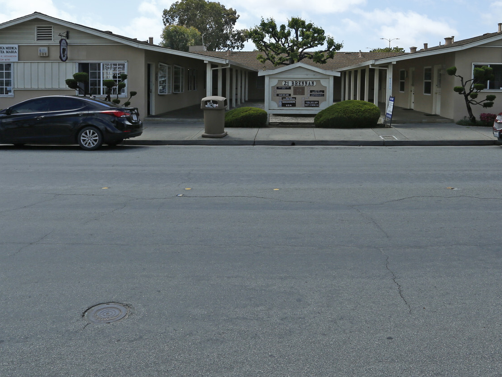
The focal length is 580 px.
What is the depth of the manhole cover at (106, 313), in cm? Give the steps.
Edges: (84, 315), (127, 310)
Physical size ≈ 30.5 cm
Size in pixels = √((127 - 84)² + (315 - 310)²) = 43 px
Depth = focal length × physical size / size in pixels = 580 × 30.5 / 43 = 411.4 cm
